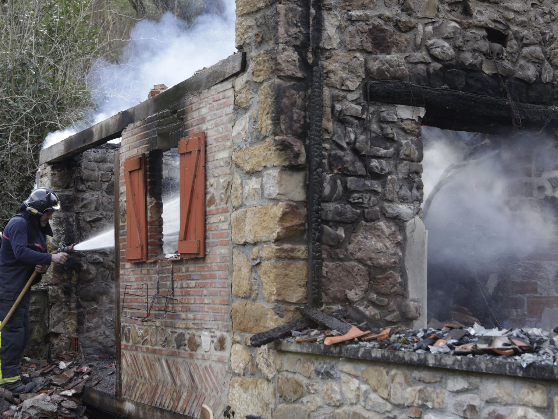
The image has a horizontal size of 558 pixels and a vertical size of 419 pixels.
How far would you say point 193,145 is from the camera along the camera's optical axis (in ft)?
20.6

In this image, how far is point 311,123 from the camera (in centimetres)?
537

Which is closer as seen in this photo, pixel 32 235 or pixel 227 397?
pixel 227 397

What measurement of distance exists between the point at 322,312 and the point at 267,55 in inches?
79.8

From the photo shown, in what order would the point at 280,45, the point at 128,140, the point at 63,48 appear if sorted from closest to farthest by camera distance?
1. the point at 280,45
2. the point at 128,140
3. the point at 63,48

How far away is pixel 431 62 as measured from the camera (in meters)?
5.79

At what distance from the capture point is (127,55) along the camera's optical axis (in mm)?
16935

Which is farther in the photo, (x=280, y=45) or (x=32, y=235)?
(x=32, y=235)

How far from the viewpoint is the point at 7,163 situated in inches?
503

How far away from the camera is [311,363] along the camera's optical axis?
4754 mm

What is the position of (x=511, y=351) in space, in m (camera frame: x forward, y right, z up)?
(3.48, 1.18, -0.72)

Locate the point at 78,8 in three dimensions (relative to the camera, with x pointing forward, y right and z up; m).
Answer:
(14.71, -4.19, 4.20)

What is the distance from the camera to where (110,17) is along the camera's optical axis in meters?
16.5

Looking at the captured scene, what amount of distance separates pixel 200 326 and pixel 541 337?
3.26 meters

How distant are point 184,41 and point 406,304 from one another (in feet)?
47.0

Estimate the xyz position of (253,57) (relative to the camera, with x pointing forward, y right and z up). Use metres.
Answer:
(5.53, -0.20, 1.20)

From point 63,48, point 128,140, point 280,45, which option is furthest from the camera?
point 63,48

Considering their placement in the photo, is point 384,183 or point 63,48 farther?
point 63,48

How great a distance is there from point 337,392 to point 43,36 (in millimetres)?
11620

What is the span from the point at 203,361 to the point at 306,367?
5.34 ft

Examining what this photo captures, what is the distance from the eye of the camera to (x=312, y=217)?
17.5 feet

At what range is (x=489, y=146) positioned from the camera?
22.5ft

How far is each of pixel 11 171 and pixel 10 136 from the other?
0.63 m
